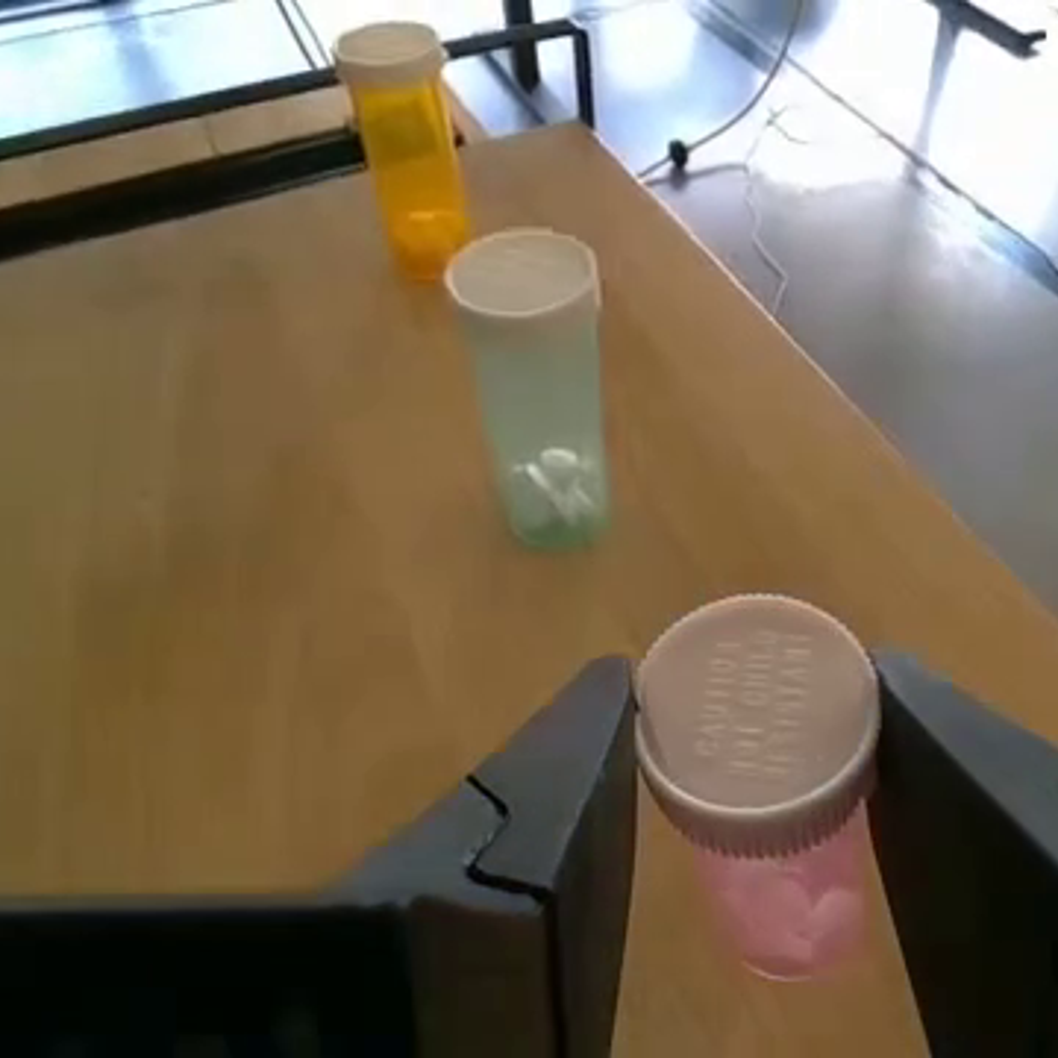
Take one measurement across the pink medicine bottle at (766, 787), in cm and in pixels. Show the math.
True size ≈ 2.1 cm
Opposite edges: (650, 787), (868, 787)
Size in the image = 868 - 650 = 218 px
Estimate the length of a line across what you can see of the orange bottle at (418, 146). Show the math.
True size ≈ 2.5 cm
Opposite edges: (366, 162), (459, 134)
Size in the image = √((459 - 366)² + (162 - 134)²) = 97 px
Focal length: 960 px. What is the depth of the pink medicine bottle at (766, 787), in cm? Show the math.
Depth = focal length × true size / size in the image = 960 × 2.1 / 218 = 9.2 cm
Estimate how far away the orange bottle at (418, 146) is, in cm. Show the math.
Depth = focal length × true size / size in the image = 960 × 2.5 / 97 = 24.7 cm
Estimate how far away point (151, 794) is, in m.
0.17
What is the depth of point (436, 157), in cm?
24.7
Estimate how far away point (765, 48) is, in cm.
263.9
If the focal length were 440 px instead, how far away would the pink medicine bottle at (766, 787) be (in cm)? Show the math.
Depth = focal length × true size / size in the image = 440 × 2.1 / 218 = 4.2 cm
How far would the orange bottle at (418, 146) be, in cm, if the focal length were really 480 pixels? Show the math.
Depth = focal length × true size / size in the image = 480 × 2.5 / 97 = 12.4 cm
